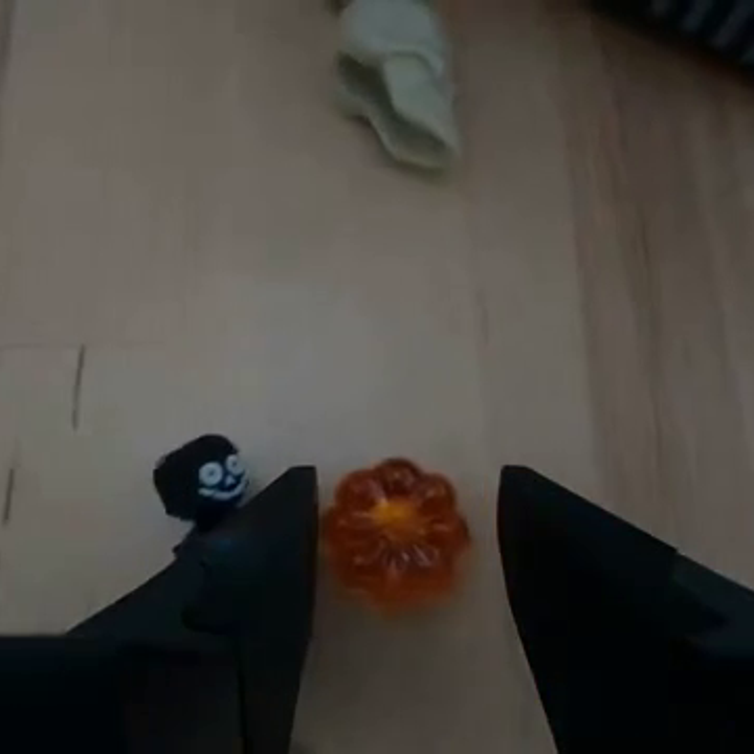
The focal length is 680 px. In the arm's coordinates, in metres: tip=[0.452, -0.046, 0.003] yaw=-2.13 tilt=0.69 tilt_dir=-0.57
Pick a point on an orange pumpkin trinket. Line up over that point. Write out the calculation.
Orange pumpkin trinket: pixel (396, 528)
Going straight down, the gripper lands at: (405, 498)
Offset right in the image ≈ -0.001 m
Offset up in the image ≈ -0.004 m
Image right, in the arm's axes = (cos(yaw), sin(yaw)) = (cos(-2.13), sin(-2.13)) = (-0.531, -0.848)
Image up, in the arm's axes = (-sin(yaw), cos(yaw)) = (0.848, -0.531)
Move = offset right × image right + offset up × image up = -0.001 × (-0.531, -0.848) + (-0.004) × (0.848, -0.531) = (-0.003, 0.003) m
New position = tip + move = (0.452, -0.046) + (-0.003, 0.003) = (0.449, -0.043) m
Distance to move = √((-0.003)² + 0.003²) = 0.004 m
Lined up to begin with (within 0.02 m)? 0.004 < 0.02, so yes
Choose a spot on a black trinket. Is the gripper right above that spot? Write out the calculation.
Black trinket: pixel (204, 478)
Going straight down, the gripper lands at: (405, 498)
Offset right in the image ≈ -0.031 m
Offset up in the image ≈ 0.002 m
Image right, in the arm's axes = (cos(yaw), sin(yaw)) = (cos(-2.13), sin(-2.13)) = (-0.531, -0.848)
Image up, in the arm's axes = (-sin(yaw), cos(yaw)) = (0.848, -0.531)
Move = offset right × image right + offset up × image up = -0.031 × (-0.531, -0.848) + 0.002 × (0.848, -0.531) = (0.018, 0.025) m
New position = tip + move = (0.452, -0.046) + (0.018, 0.025) = (0.470, -0.021) m
Distance to move = √(0.018² + 0.025²) = 0.031 m
Lined up (within 0.02 m)? 0.031 ≥ 0.02, so no
